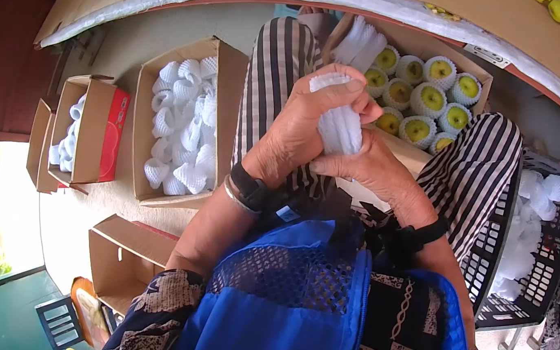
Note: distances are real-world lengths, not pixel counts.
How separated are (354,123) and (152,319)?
0.942 ft

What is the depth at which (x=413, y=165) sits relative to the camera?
482 millimetres

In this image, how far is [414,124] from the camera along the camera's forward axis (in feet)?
1.608

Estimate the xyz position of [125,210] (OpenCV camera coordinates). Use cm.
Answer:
(-66.4, 14.0, 91.2)

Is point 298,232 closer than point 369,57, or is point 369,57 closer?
point 298,232

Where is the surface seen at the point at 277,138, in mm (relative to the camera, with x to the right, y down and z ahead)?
(-3, -37, 254)

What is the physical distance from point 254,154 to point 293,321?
0.174 m

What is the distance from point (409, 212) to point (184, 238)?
0.286 m

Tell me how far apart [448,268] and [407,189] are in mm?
112

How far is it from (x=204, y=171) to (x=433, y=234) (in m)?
0.583

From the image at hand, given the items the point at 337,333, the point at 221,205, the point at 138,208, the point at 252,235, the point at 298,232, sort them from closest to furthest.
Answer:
the point at 337,333, the point at 298,232, the point at 221,205, the point at 252,235, the point at 138,208

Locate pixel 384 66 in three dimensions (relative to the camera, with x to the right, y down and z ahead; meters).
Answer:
(0.258, -0.284, 0.558)

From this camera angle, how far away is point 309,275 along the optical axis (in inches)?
7.65

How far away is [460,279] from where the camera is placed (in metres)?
0.233

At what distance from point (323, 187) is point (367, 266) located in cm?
24.4

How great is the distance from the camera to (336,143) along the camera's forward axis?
0.283 meters

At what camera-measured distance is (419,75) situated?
533 millimetres

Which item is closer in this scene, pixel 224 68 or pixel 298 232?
pixel 298 232

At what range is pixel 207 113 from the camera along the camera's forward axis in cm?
61.1

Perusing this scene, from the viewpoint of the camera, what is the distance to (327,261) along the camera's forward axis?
19.7 cm

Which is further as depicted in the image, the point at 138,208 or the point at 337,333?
the point at 138,208

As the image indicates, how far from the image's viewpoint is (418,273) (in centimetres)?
22.1

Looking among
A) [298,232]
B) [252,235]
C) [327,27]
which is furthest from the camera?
[327,27]
